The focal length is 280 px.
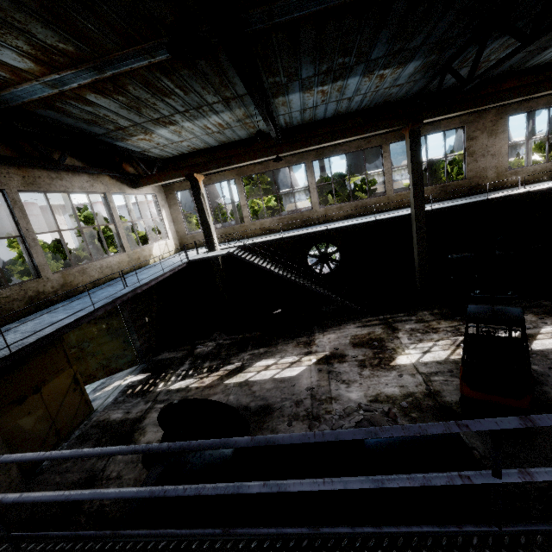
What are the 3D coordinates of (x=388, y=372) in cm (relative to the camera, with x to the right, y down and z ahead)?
(354, 302, 867)

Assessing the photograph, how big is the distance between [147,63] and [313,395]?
1008 centimetres

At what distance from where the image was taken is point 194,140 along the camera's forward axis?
13.8m

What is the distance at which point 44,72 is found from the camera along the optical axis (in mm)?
6492

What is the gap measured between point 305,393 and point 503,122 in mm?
16291

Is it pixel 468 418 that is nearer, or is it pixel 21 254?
pixel 468 418

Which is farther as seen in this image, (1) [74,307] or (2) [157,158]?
(2) [157,158]

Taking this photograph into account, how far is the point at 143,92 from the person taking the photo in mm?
8320

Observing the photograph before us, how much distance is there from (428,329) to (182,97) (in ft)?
39.5

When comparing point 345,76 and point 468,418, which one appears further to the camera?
point 345,76

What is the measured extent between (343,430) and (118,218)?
13635mm

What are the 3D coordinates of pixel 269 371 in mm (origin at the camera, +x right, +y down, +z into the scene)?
(-235, 3459, 10016)

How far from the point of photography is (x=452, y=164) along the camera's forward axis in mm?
27656

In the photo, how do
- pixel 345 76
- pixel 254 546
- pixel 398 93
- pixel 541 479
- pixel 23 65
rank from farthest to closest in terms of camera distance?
pixel 398 93
pixel 345 76
pixel 23 65
pixel 254 546
pixel 541 479

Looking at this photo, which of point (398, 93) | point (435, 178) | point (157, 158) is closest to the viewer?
point (398, 93)

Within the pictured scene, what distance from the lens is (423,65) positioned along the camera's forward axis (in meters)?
10.5

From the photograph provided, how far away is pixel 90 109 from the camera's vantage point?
866 centimetres

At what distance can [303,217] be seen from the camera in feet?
52.8

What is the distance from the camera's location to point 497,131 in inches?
548

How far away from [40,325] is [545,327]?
49.0 feet

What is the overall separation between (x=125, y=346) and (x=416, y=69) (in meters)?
16.4

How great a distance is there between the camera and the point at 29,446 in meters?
7.66

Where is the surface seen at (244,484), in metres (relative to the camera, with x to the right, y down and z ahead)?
(-0.15, 0.99, 1.31)
